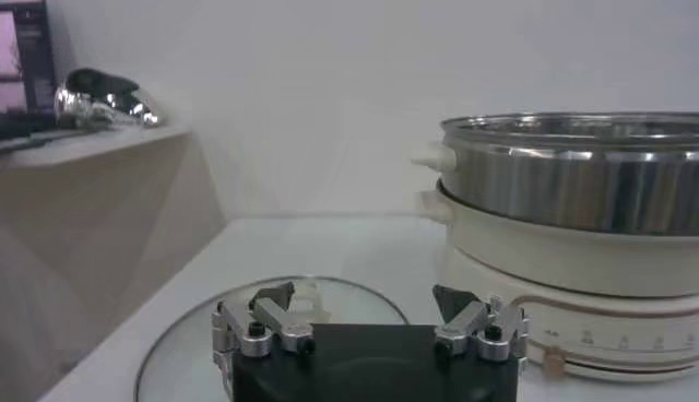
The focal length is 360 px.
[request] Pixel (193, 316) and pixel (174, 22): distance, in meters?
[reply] 0.572
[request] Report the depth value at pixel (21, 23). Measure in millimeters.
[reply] 694
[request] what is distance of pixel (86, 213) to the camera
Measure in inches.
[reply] 32.4
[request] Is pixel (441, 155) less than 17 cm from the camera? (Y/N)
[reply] N
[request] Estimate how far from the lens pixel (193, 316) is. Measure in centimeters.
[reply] 46.0
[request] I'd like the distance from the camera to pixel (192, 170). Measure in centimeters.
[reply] 77.5
